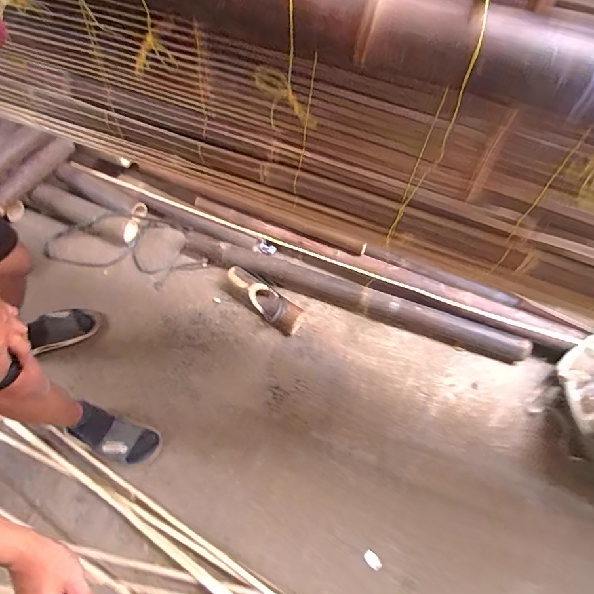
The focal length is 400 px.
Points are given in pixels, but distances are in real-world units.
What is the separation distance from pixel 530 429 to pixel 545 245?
0.711m

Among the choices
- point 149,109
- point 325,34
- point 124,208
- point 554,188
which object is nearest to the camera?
point 325,34

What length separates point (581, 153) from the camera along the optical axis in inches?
20.60

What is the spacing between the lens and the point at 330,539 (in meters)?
0.994

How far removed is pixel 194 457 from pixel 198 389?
187mm

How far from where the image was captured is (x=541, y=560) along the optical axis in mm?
951

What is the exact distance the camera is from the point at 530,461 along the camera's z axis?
1083mm

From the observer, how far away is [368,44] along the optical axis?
438 mm

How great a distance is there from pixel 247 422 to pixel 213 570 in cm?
34.9

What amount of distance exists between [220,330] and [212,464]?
38.7 cm

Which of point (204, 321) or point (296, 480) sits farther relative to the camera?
point (204, 321)

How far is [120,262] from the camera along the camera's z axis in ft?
4.421

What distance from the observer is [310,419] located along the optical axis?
3.726ft

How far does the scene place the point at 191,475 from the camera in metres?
1.045

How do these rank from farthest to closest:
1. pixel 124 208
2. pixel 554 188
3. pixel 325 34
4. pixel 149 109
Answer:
1. pixel 124 208
2. pixel 149 109
3. pixel 554 188
4. pixel 325 34

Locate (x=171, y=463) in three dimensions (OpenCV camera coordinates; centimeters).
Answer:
(-32.9, 43.5, 105.8)

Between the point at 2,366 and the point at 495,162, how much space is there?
779 mm

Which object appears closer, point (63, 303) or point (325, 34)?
point (325, 34)

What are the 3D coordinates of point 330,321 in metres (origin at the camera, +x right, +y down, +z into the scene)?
(0.107, 0.078, 1.282)

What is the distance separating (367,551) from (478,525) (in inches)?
10.71

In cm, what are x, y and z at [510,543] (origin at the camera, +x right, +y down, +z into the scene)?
(49.9, 57.8, 94.6)

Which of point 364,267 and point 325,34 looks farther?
point 364,267

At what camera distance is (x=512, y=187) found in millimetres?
599
